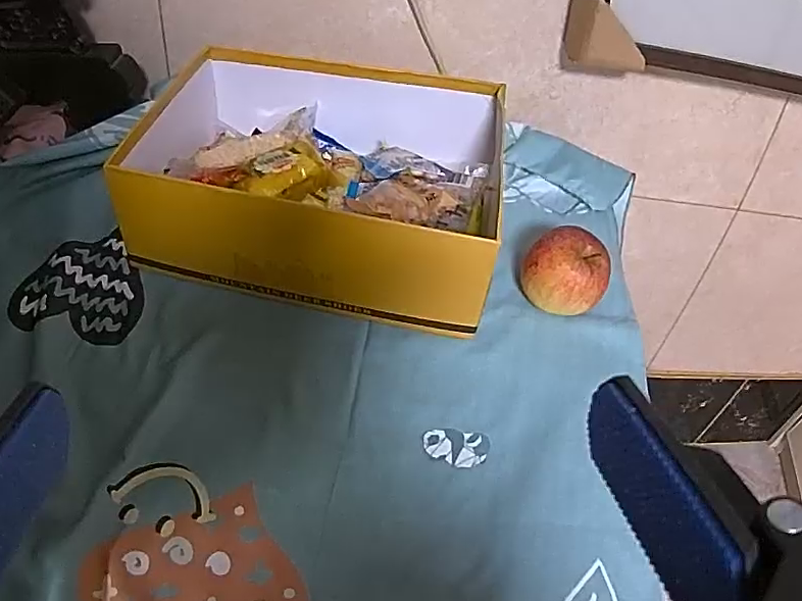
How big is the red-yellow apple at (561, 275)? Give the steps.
Real size ≈ 8.0 cm
Edge pixels: (540, 309), (591, 231)
Size in pixels = sqrt((591 - 540)^2 + (309 - 231)^2) = 93 px
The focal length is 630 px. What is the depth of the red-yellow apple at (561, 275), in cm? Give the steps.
Distance = focal length * real size / size in pixels = 630 * 8.0 / 93 = 54.2 cm
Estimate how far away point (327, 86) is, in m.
0.651
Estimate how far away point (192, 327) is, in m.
0.523
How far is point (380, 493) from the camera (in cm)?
41.4
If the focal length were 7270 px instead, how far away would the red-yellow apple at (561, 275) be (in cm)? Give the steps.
Distance = focal length * real size / size in pixels = 7270 * 8.0 / 93 = 625.4 cm
